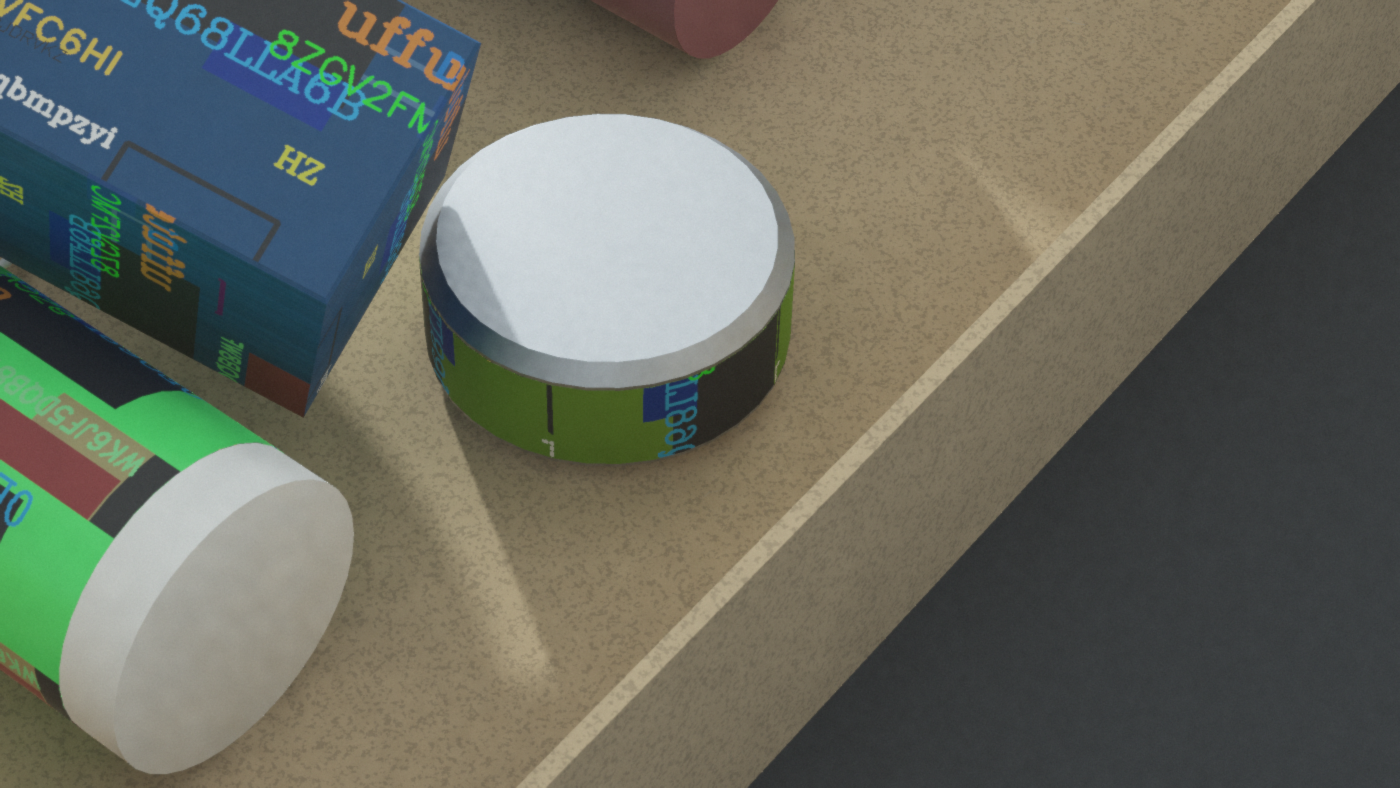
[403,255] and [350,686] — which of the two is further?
[403,255]

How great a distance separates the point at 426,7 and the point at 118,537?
0.781 feet

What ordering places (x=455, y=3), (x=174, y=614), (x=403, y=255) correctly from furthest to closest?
(x=455, y=3) > (x=403, y=255) > (x=174, y=614)

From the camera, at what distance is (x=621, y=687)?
1.822ft

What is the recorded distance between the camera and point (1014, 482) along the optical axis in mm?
676

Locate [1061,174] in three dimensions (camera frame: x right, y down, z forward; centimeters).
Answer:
(8.9, -5.4, 74.5)

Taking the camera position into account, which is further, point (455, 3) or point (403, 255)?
point (455, 3)

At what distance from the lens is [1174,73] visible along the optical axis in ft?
2.52

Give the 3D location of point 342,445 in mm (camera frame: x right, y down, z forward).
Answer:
(-81, 12, 685)

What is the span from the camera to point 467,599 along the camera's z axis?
657mm

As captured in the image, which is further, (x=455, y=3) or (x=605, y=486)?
(x=455, y=3)

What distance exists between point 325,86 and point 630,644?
136 millimetres

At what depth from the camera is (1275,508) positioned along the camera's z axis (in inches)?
26.83

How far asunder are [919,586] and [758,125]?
14.9cm

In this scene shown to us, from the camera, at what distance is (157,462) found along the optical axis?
23.32 inches

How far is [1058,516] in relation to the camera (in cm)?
67.9

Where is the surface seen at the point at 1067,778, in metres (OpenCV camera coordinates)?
(0.077, 0.081, 0.633)

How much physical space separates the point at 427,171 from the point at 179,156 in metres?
0.07

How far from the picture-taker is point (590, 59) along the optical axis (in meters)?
0.77

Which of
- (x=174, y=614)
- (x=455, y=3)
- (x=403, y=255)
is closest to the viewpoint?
(x=174, y=614)

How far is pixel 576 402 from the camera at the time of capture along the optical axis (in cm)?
66.1

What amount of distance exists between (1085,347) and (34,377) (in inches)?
8.98

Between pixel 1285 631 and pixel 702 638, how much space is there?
6.18 inches
